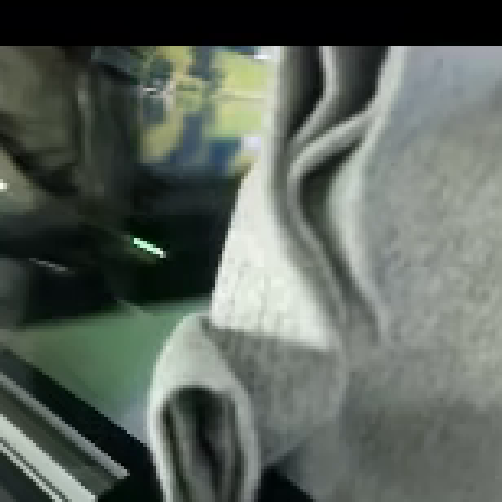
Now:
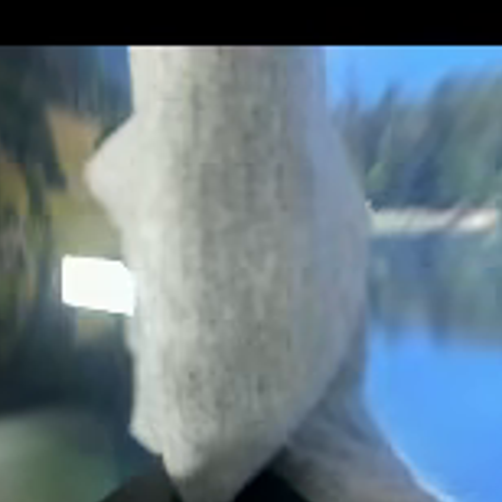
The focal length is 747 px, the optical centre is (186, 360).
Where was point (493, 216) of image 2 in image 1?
out of view
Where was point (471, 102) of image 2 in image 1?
out of view
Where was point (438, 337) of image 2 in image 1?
out of view
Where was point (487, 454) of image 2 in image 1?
out of view
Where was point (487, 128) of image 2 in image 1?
out of view
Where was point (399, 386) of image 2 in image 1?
out of view
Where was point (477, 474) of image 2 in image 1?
out of view
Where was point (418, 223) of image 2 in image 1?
out of view
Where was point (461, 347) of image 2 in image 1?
out of view
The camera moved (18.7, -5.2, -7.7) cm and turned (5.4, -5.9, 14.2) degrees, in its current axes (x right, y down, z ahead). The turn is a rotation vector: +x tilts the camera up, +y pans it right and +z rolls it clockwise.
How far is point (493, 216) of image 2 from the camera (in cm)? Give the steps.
Match in image 1: out of view, so can't triangulate
Estimated depth ≈ 27.7 cm
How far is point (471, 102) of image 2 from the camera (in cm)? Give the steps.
Match in image 1: out of view, so can't triangulate
Estimated depth ≈ 27.7 cm
